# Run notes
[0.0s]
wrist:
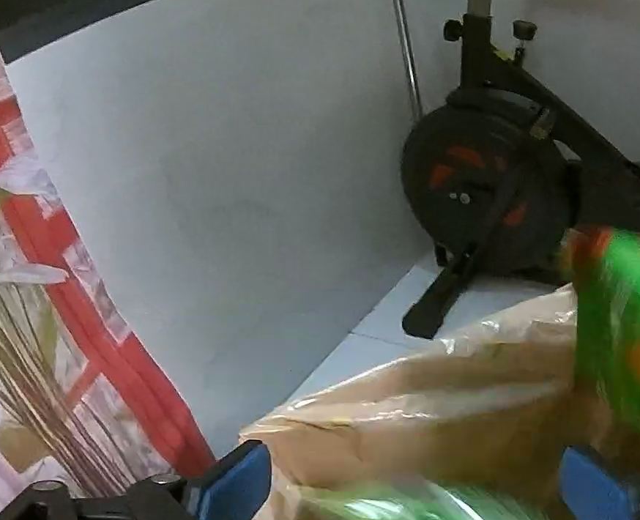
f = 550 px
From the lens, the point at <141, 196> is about 99.3 cm away.
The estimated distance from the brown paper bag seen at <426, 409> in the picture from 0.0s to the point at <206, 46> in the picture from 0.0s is 100.3 cm.
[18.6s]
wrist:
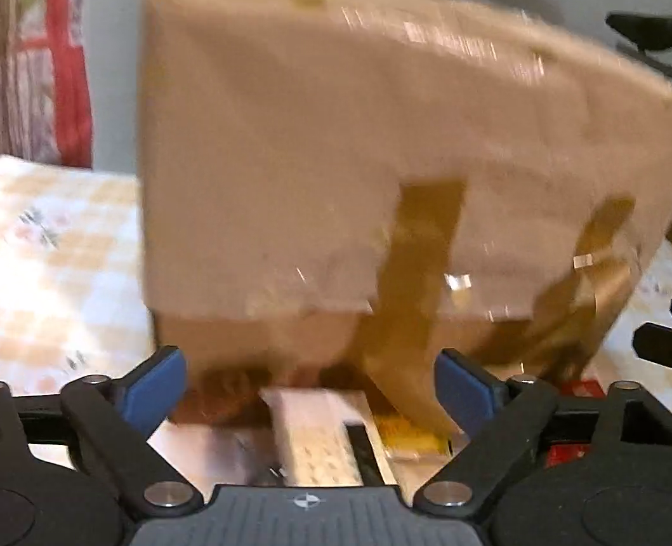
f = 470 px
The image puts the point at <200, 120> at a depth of 14.3 cm.
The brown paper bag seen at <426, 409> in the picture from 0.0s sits 26.7 cm from the camera.
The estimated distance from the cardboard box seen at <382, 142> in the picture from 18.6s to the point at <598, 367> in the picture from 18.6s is 29.3 cm.
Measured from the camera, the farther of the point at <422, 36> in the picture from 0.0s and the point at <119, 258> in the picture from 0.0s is the point at <422, 36> in the picture from 0.0s.
